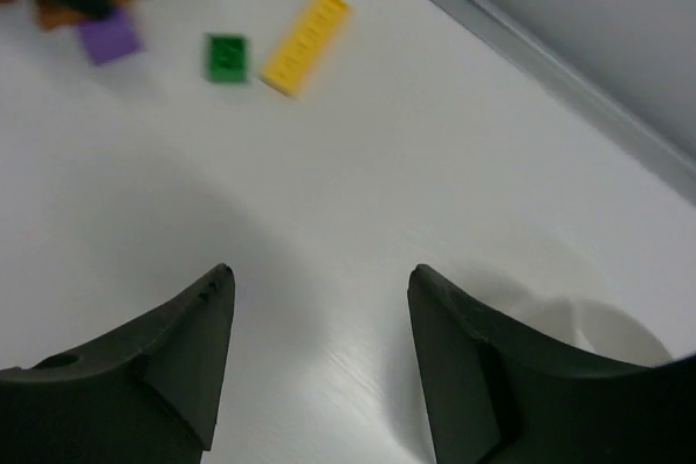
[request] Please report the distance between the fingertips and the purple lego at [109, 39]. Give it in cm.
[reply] 19.2
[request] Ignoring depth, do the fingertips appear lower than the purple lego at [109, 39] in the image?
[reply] yes
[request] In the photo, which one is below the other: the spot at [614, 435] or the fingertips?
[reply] the spot at [614, 435]
